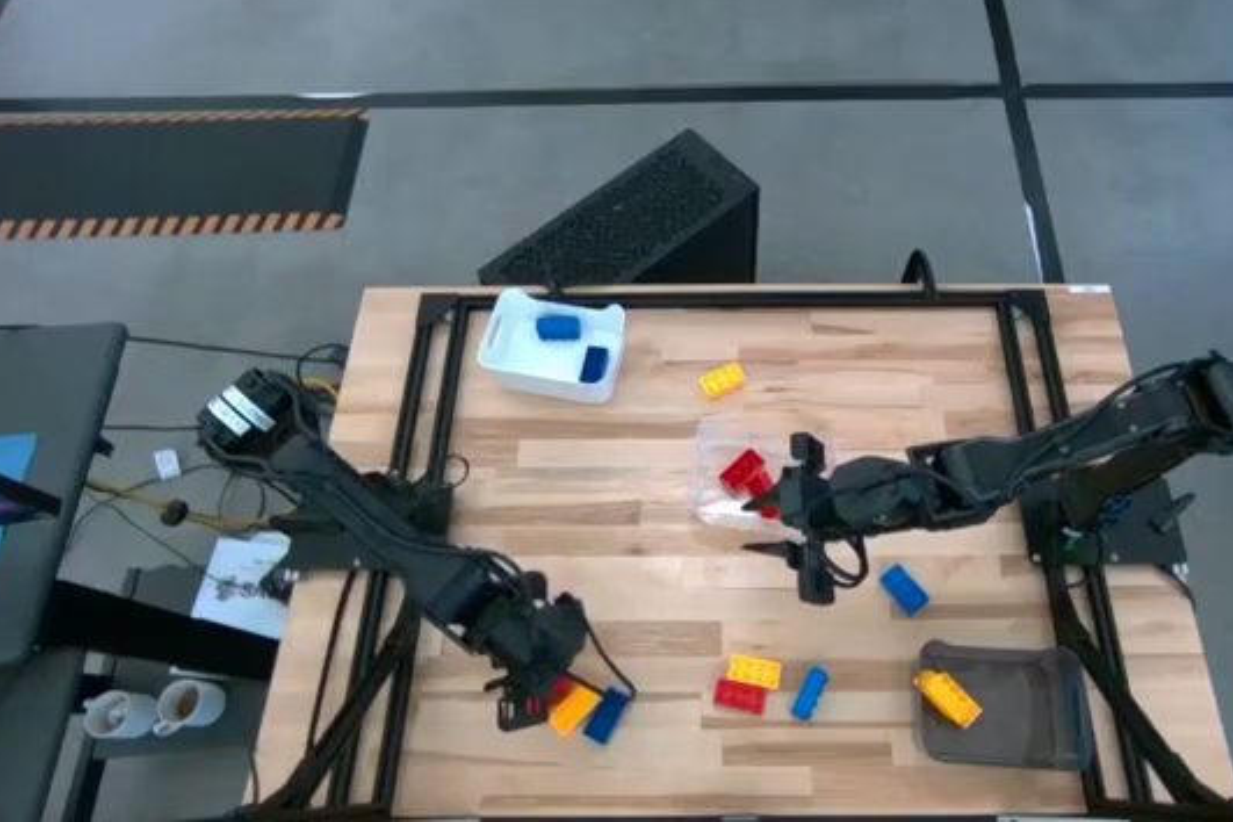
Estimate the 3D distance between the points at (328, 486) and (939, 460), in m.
0.568
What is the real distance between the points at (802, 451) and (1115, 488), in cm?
36.9
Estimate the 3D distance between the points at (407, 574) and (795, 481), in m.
0.379
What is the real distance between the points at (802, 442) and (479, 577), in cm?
35.7
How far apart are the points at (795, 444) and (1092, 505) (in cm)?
37.7
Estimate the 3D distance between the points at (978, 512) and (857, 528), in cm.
12.0
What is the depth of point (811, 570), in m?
0.750
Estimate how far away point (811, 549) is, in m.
0.786
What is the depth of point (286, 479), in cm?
64.2
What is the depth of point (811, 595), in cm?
74.1
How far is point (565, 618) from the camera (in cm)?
83.8
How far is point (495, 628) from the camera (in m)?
0.733
